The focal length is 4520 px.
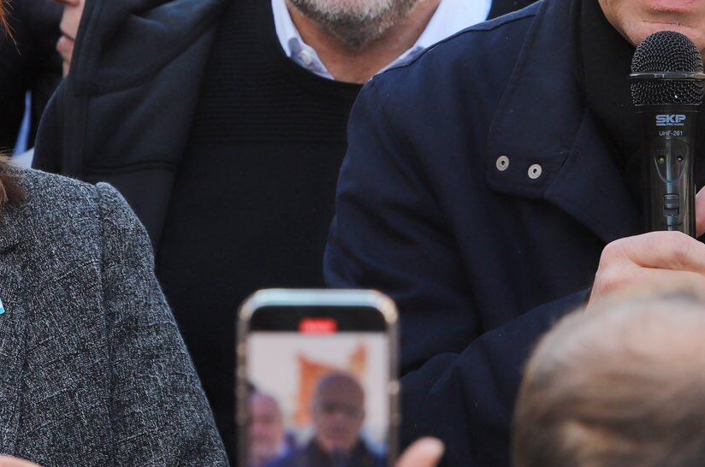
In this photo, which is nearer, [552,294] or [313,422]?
[313,422]

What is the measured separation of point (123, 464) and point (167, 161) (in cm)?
120

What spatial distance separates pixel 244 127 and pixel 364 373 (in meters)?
3.66

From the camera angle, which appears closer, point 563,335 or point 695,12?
point 563,335

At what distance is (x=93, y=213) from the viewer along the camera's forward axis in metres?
6.36

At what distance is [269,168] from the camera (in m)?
7.24

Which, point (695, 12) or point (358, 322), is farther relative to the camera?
point (695, 12)

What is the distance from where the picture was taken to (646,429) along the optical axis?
3864 millimetres

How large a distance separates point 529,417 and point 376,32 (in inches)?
132

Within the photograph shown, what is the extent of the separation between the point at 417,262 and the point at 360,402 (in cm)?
238

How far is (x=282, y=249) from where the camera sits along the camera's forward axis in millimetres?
7098

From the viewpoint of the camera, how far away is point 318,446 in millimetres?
3680

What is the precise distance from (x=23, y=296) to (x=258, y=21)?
148 cm

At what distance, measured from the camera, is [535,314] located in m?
5.63

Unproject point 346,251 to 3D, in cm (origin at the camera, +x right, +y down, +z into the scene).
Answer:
(-1, 3, 618)

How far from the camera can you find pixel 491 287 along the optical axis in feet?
19.7

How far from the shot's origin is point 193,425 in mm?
6108

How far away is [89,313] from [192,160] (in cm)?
115

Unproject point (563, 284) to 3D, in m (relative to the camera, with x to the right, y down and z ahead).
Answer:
(0.28, 0.07, 5.94)

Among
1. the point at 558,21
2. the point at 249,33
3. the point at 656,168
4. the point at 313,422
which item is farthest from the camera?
the point at 249,33

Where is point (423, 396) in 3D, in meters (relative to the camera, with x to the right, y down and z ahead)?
(0.09, 0.21, 5.77)

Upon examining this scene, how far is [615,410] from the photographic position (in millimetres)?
3878

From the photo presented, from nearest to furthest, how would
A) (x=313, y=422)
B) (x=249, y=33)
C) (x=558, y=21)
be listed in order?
1. (x=313, y=422)
2. (x=558, y=21)
3. (x=249, y=33)
